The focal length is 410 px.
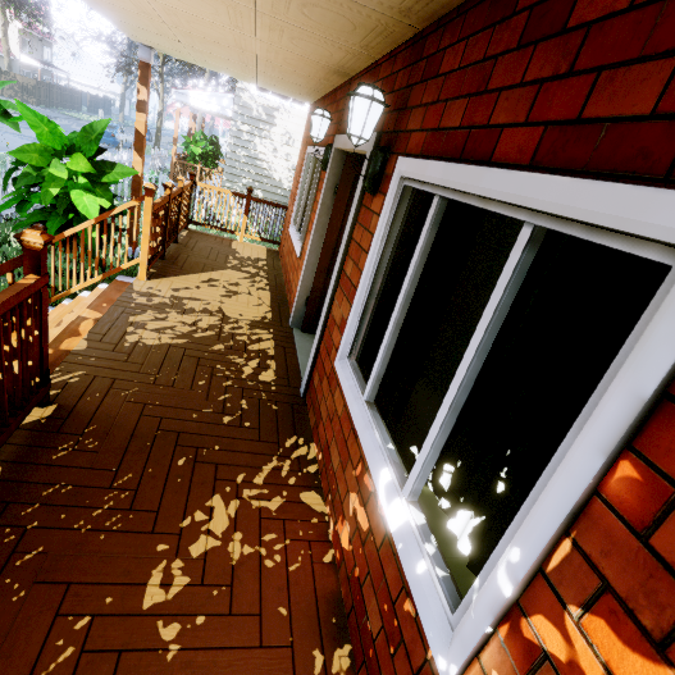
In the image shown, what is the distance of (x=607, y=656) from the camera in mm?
778

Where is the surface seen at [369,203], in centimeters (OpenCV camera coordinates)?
(22, -94, 294)

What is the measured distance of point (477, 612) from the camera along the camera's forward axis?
43.7 inches

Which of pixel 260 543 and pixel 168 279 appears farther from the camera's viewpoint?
pixel 168 279

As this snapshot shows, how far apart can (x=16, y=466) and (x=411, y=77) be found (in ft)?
10.6

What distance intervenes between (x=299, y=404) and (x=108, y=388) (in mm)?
1518

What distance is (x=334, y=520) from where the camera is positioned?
7.90 feet

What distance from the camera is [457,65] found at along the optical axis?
1.97 m

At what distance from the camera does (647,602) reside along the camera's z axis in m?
0.73

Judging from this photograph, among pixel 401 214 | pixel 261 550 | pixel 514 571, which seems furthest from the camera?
pixel 401 214

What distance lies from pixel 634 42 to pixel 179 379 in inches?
133

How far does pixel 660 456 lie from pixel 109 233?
6435 mm

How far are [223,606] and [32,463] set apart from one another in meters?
1.40

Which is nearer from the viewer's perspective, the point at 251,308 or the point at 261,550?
the point at 261,550

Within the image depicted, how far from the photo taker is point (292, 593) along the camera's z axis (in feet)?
6.64

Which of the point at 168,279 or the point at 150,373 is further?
the point at 168,279

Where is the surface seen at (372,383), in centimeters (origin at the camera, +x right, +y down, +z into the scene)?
(19, 26, 228)

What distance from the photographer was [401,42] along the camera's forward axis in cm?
288

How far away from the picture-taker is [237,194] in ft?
27.2

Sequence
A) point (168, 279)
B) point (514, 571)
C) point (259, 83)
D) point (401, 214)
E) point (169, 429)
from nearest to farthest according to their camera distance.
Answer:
1. point (514, 571)
2. point (401, 214)
3. point (169, 429)
4. point (168, 279)
5. point (259, 83)

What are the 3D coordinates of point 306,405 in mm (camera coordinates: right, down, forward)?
(-279, 620, 3663)

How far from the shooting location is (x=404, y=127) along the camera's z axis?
2533 millimetres

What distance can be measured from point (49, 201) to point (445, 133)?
210 inches
